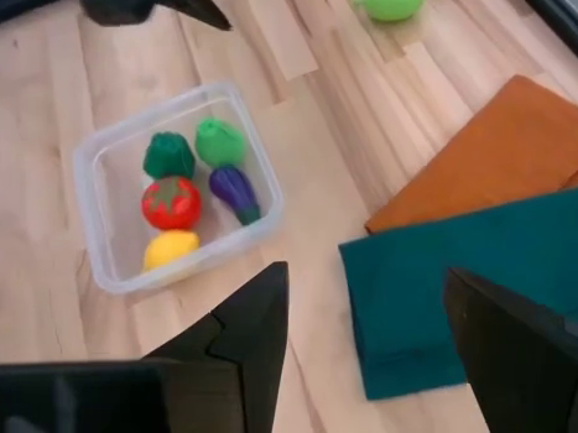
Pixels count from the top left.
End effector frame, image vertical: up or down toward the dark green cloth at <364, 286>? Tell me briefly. Nudge it down.
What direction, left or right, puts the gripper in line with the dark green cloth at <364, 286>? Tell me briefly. Hmm, right.
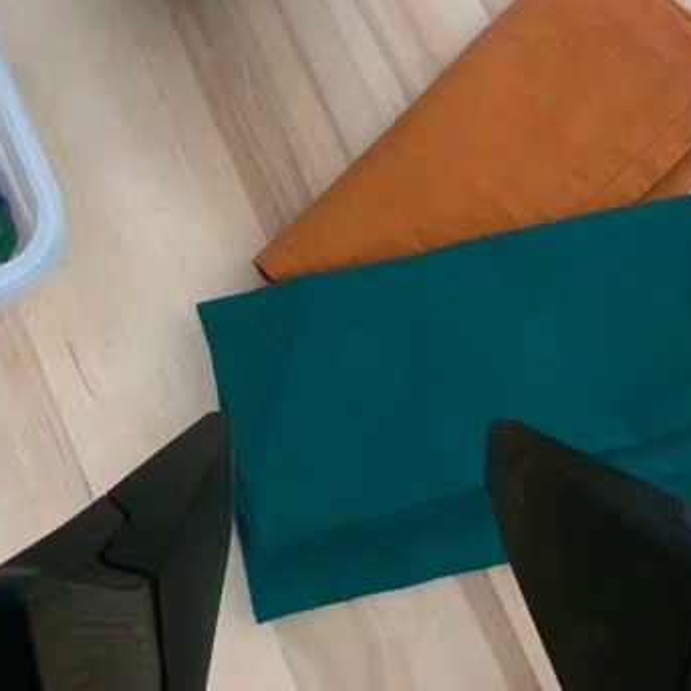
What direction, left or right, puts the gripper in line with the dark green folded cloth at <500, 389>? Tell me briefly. Hmm, right.
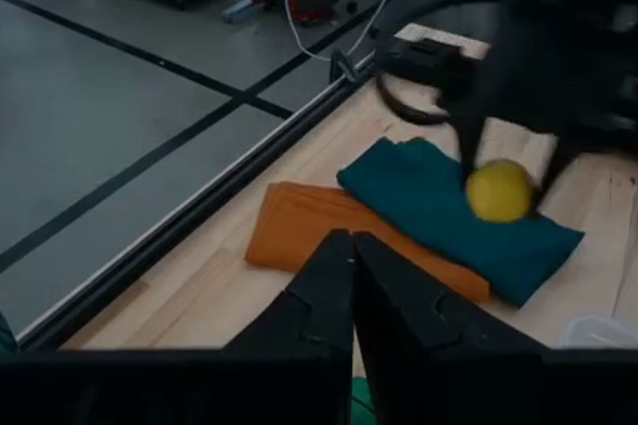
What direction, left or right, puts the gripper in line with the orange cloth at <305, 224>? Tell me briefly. Hmm, left.
